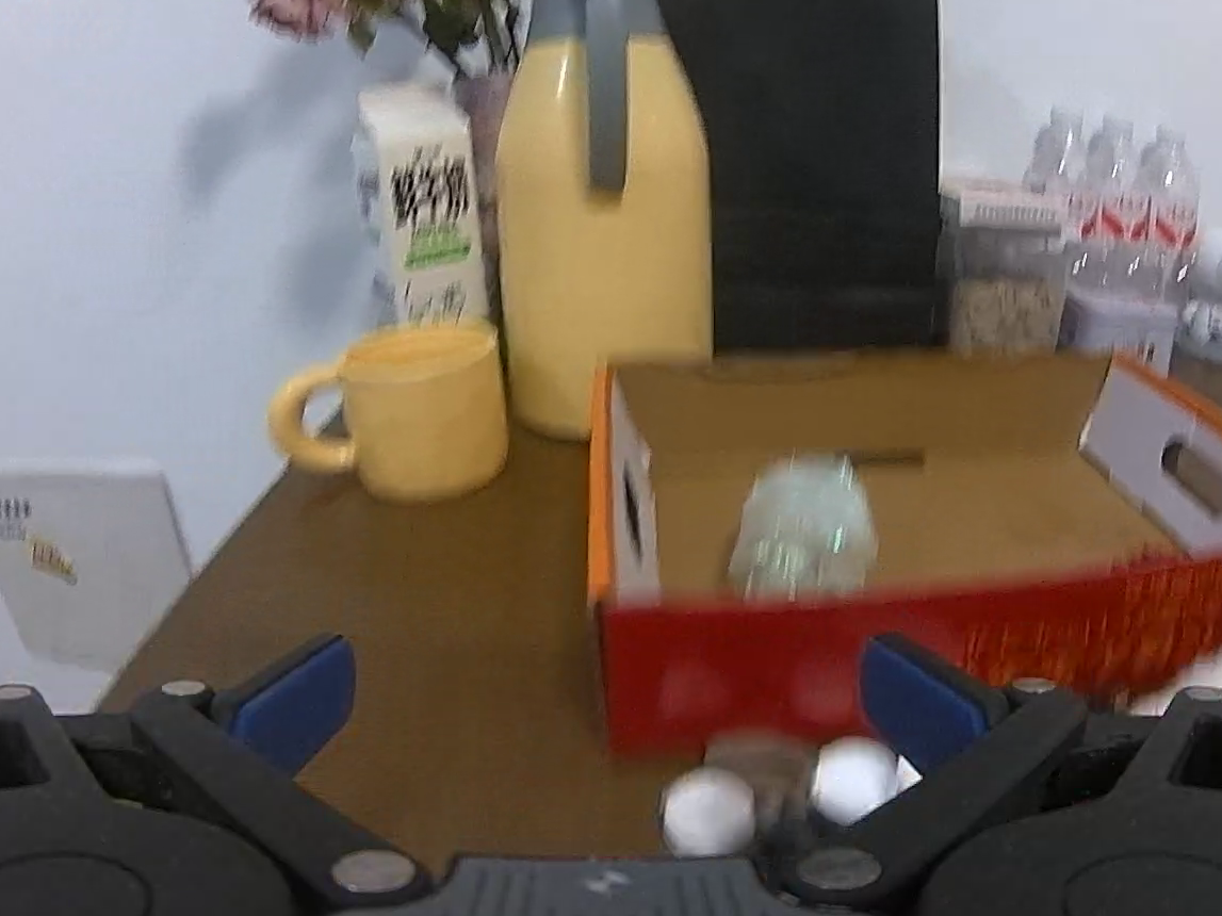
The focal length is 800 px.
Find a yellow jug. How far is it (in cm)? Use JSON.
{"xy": [604, 151], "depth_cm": 41.3}
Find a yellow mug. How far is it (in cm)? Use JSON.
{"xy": [421, 392], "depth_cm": 42.1}
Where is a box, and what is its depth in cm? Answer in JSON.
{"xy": [1078, 522], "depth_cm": 38.3}
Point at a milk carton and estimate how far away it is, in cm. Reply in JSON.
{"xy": [414, 181], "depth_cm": 53.4}
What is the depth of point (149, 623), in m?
0.95
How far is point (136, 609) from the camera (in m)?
0.94
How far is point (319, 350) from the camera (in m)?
0.78
